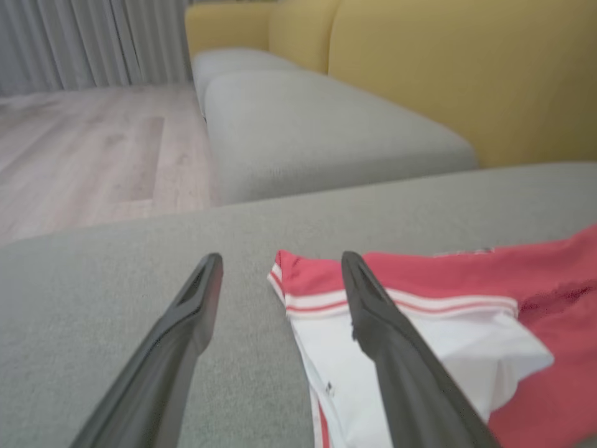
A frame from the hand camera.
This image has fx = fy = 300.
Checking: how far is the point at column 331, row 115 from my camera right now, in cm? The point at column 331, row 115 appears at a camera distance of 74.8 centimetres.
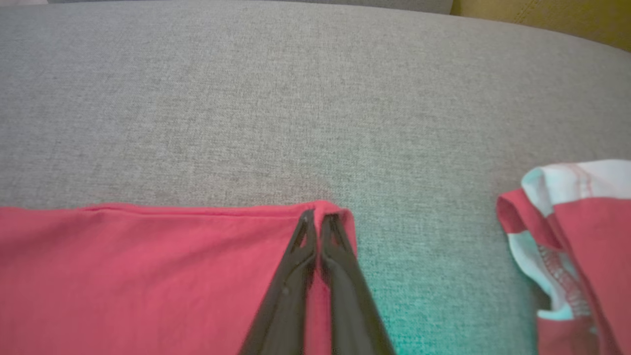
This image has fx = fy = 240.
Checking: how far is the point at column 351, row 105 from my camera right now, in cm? The point at column 351, row 105 appears at a camera distance of 12.9 centimetres.
